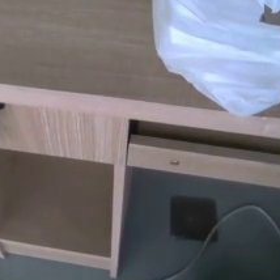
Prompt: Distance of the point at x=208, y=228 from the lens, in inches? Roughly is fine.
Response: Around 41 in.

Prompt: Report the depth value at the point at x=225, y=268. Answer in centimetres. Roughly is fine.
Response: Roughly 98 cm.

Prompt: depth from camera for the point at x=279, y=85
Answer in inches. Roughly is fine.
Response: 14 in or so.

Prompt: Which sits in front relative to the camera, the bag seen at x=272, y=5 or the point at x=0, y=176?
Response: The bag seen at x=272, y=5 is nearer.

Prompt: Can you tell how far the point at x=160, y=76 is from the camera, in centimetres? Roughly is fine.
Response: Around 40 cm.

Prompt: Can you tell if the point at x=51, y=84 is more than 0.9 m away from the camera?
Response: no

